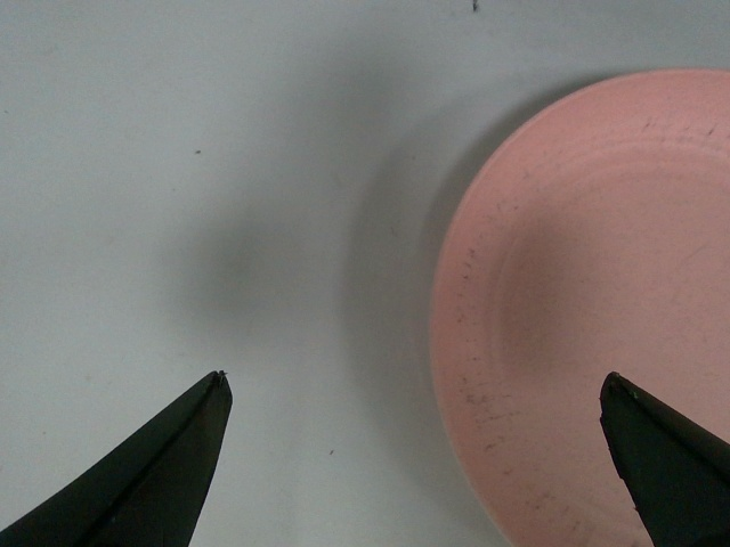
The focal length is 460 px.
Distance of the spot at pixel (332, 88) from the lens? It's about 22.2 cm away.
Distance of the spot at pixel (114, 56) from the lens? It's about 22.6 cm away.
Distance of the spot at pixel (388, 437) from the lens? It's about 19.8 cm away.
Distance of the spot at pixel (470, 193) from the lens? It's about 18.5 cm away.
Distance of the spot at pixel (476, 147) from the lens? It's about 21.7 cm away.
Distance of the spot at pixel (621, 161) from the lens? It's about 21.3 cm away.
